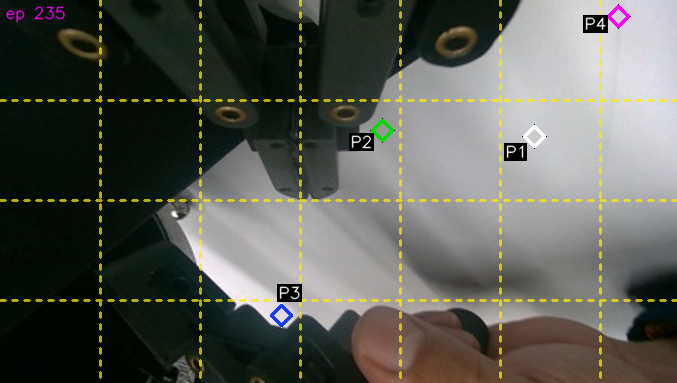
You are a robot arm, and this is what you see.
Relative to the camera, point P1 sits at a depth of 0.127 meters.
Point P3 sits 0.230 meters from the camera.
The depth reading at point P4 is 0.101 meters.
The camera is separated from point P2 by 0.135 meters.
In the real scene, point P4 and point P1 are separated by 0.042 meters, point to point.
